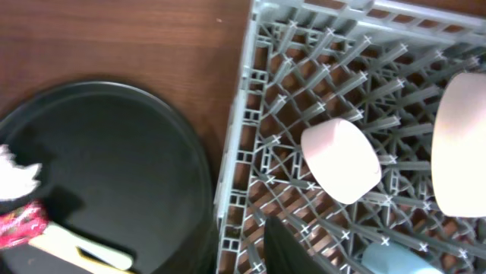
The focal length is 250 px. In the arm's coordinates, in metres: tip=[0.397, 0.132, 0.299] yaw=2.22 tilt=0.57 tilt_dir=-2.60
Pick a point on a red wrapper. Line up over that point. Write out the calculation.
Red wrapper: pixel (24, 223)
Going straight down, the gripper lands at: (230, 188)
Offset right in the picture ≈ -0.289 m
Offset up in the picture ≈ -0.053 m
Picture right, in the arm's axes = (cos(yaw), sin(yaw)) = (cos(2.22), sin(2.22)) = (-0.605, 0.797)
Picture up, in the arm's axes = (-sin(yaw), cos(yaw)) = (-0.797, -0.605)
Move = offset right × picture right + offset up × picture up = -0.289 × (-0.605, 0.797) + (-0.053) × (-0.797, -0.605) = (0.217, -0.198) m
New position = tip + move = (0.397, 0.132) + (0.217, -0.198) = (0.614, -0.066) m
Length of the move = √(0.217² + (-0.198)²) = 0.294 m
Lined up to begin with (within 0.02 m)? 0.294 ≥ 0.02, so no
